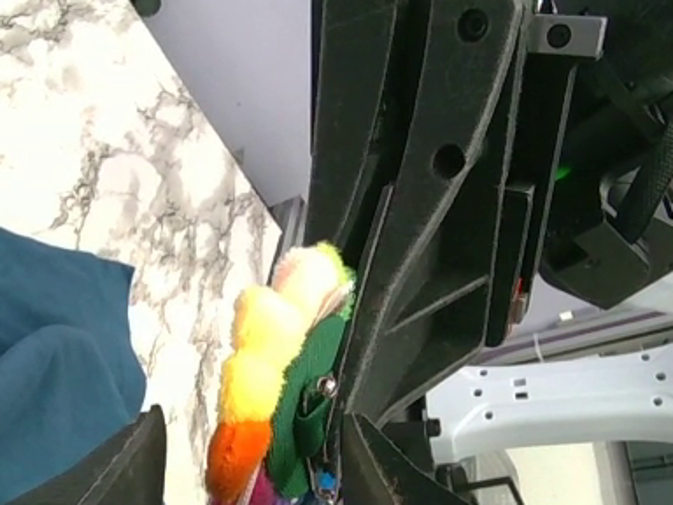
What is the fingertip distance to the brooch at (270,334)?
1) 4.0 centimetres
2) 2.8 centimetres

2

